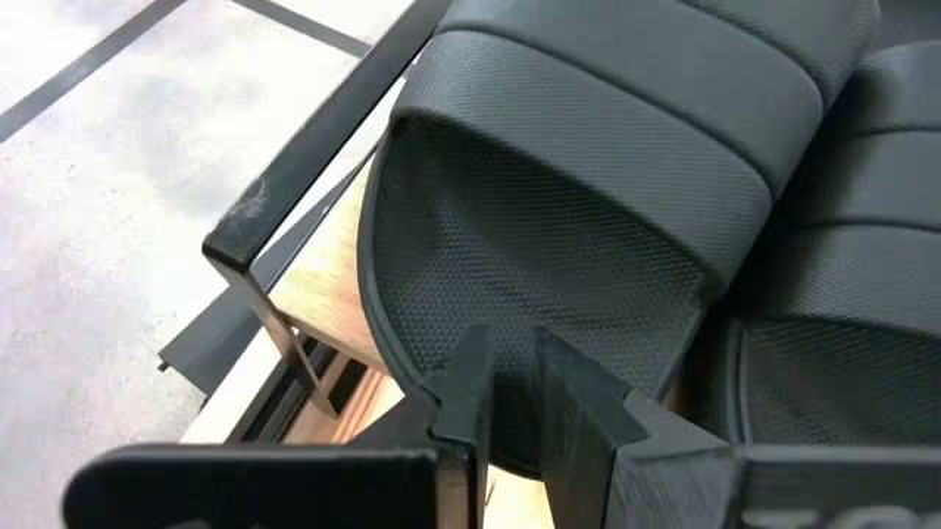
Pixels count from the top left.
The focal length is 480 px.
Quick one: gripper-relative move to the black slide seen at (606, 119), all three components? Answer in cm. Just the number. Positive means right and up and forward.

(1.9, 5.0, 1.4)

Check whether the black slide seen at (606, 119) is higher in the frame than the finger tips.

yes

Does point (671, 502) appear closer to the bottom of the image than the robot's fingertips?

yes

